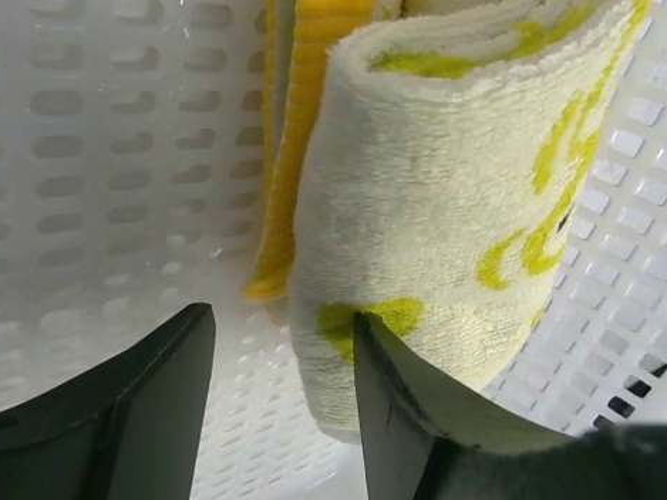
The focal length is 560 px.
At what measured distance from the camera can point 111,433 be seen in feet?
0.24

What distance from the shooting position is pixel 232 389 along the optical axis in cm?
20.6

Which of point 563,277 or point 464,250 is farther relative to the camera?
point 563,277

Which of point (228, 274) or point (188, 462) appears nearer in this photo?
point (188, 462)

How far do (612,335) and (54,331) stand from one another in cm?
18.0

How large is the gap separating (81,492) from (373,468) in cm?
6.2

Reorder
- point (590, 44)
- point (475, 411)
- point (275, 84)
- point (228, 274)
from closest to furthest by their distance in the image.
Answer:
point (475, 411)
point (590, 44)
point (275, 84)
point (228, 274)

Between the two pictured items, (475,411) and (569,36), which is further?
(569,36)

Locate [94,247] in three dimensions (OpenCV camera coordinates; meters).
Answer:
(-0.060, -0.001, 0.138)

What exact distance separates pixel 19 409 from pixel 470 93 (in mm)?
88

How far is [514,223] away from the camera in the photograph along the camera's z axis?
0.440 feet

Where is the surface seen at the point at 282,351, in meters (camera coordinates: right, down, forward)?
(-0.020, 0.039, 0.212)

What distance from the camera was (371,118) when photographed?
10.3 cm

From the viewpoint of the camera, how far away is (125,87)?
120 millimetres

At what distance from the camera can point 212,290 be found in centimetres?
17.1

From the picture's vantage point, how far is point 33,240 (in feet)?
0.42

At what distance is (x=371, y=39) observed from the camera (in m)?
0.10

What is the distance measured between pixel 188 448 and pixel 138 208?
6.0cm

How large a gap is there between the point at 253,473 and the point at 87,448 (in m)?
0.20

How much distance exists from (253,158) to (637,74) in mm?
116

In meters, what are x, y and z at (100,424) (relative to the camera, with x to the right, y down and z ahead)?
(-0.031, 0.023, 0.072)

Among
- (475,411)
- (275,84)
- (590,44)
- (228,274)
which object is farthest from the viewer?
(228,274)

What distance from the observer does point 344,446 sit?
29.5cm
